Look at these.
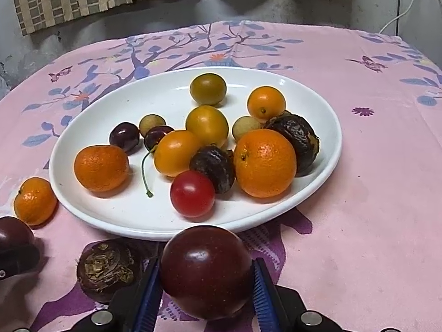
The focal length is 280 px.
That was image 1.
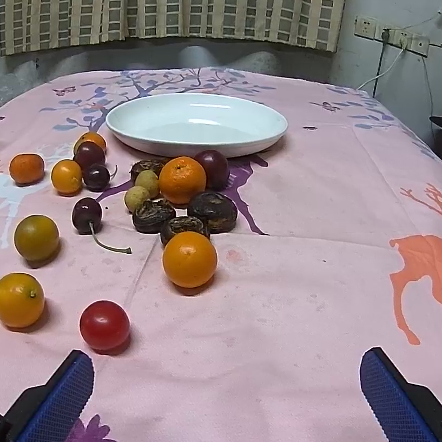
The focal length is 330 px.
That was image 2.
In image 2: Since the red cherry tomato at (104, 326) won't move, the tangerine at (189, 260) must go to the left in the image to meet it.
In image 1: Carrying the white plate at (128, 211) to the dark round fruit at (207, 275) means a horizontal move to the right in the frame.
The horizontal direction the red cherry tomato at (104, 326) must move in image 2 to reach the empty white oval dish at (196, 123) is right.
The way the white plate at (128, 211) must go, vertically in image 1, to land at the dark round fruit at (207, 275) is down.
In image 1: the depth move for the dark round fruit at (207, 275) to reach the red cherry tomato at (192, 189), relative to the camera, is farther
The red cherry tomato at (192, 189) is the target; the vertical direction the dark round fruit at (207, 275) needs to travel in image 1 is up.
